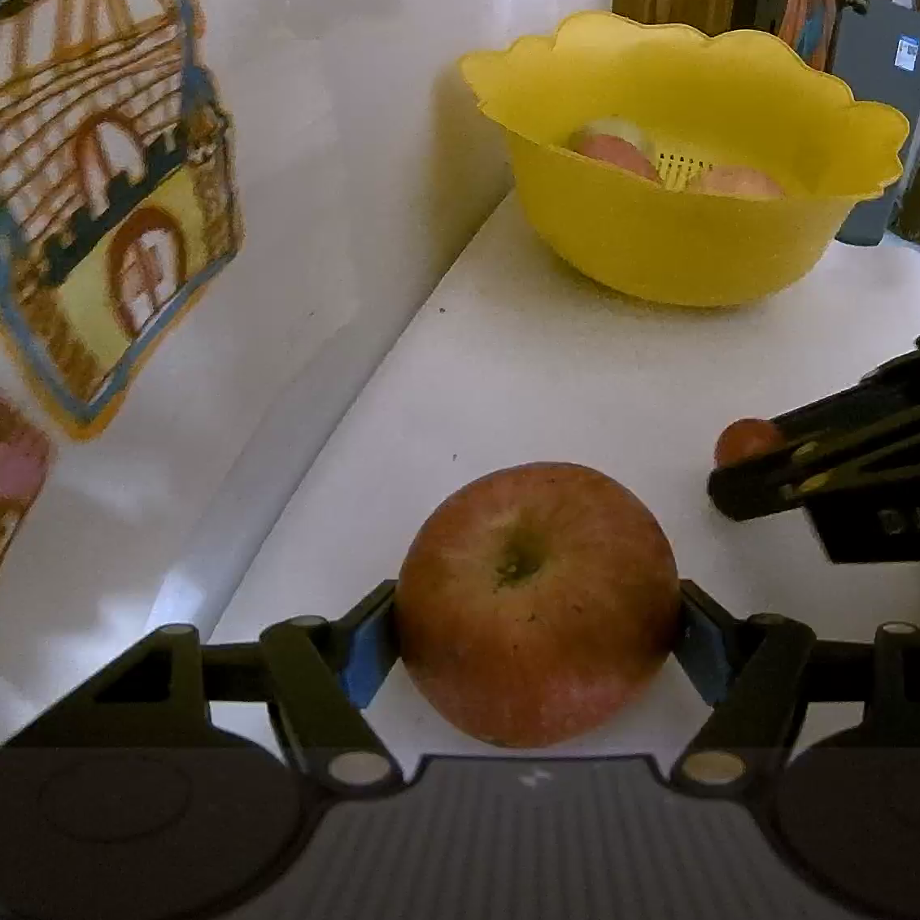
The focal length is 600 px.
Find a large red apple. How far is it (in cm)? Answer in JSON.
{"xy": [536, 601], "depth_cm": 11.8}
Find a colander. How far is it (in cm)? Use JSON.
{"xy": [686, 240], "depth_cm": 22.2}
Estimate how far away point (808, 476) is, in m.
0.139
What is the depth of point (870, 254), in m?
0.347
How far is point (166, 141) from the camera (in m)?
0.110
